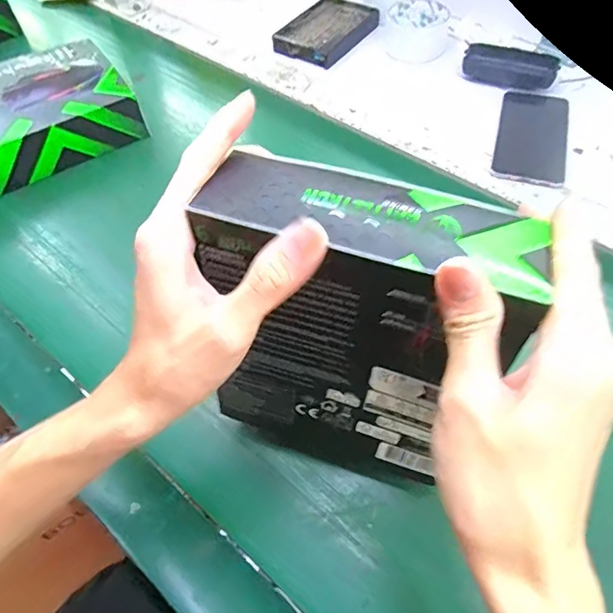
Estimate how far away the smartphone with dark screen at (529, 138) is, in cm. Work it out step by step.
Edge pixels: (529, 93), (529, 183)
Actual span ≈ 10.2 cm
Span in pixels = 183 − 93 = 90 px
Focal length ≈ 480 px
Depth = focal length × actual span / span in pixels = 480 × 10.2 / 90 = 54.4 cm
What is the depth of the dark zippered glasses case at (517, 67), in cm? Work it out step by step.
Edge pixels: (462, 61), (557, 75)
Actual span ≈ 11.9 cm
Span in pixels = √((557 − 462)² + (75 − 61)²) = 96 px
Depth = focal length × actual span / span in pixels = 480 × 11.9 / 96 = 59.5 cm
